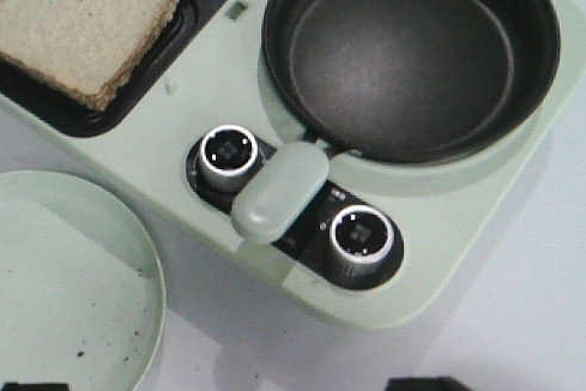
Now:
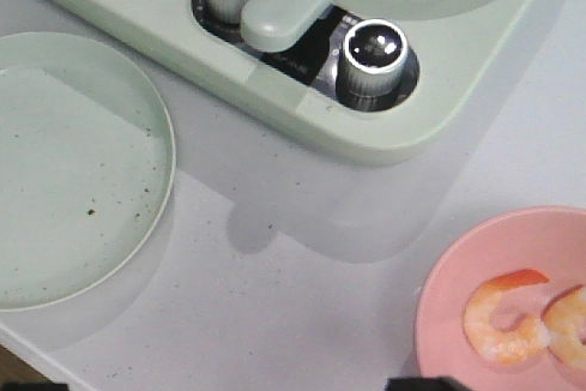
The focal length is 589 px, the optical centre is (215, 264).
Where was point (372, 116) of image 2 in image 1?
[356, 295]
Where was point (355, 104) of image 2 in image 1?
[340, 281]
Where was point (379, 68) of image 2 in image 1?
[364, 257]
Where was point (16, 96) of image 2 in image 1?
[11, 229]
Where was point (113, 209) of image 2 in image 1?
[102, 351]
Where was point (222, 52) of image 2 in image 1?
[214, 220]
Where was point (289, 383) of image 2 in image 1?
out of view
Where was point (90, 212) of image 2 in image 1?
[80, 354]
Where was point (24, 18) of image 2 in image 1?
[22, 145]
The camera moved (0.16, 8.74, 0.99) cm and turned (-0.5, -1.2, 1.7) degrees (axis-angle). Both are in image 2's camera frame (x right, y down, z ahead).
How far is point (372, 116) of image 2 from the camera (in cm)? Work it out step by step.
In image 1: (356, 295)
Lens distortion: small
With the camera's turn undone = (356, 295) rotated by (0.5, 1.2, -1.7) degrees = (370, 286)
Shift in y = 286 - 116 = 170 px
Pixels from centre = 286 - 264 = 22 px
Depth = (focal length * move down - pixels from centre * move ahead) / shift = (589 * 8.74 - 22 * 0.99) / 170 = (5147.86 - 21.78) / 170 = 5126.08 / 170 = 30.2 cm
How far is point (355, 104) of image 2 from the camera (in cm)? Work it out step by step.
In image 1: (340, 281)
Lens distortion: small
With the camera's turn undone = (340, 281) rotated by (0.5, 1.2, -1.7) degrees = (353, 272)
Shift in y = 272 - 104 = 168 px
Pixels from centre = 272 - 264 = 8 px
Depth = (focal length * move down - pixels from centre * move ahead) / shift = (589 * 8.74 - 8 * 0.99) / 168 = (5147.86 - 7.92) / 168 = 5139.94 / 168 = 30.6 cm
